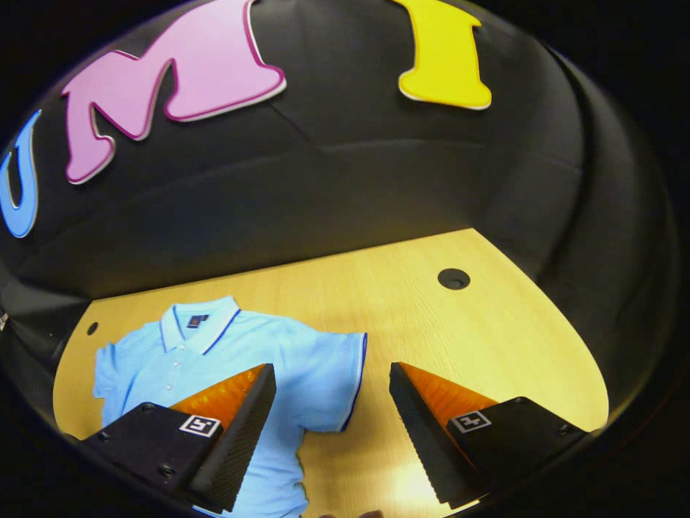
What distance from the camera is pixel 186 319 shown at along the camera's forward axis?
36.7cm

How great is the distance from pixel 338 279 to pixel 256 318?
6.25 inches

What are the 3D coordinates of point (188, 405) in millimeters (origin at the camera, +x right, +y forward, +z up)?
(-72, 72, -79)

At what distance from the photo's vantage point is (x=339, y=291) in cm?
38.3

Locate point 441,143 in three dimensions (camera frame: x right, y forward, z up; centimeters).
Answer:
(15.4, 30.6, 20.4)

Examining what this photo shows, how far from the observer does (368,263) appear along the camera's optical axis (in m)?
0.433

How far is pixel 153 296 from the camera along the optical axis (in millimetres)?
417

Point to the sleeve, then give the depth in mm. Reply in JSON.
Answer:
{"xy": [335, 382], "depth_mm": 237}

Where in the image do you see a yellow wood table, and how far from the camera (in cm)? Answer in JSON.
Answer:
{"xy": [445, 324], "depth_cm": 28.3}

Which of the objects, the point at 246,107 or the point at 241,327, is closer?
the point at 246,107

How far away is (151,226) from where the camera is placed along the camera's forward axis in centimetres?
30.5

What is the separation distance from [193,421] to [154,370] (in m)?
0.343

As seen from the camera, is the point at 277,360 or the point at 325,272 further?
the point at 325,272

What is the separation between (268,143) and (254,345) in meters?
0.324

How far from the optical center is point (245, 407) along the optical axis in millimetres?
83

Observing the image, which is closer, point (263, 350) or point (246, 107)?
point (246, 107)

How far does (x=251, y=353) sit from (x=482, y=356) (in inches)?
12.04

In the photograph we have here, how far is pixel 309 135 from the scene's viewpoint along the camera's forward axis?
273 mm

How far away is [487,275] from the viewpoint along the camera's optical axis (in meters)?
0.344
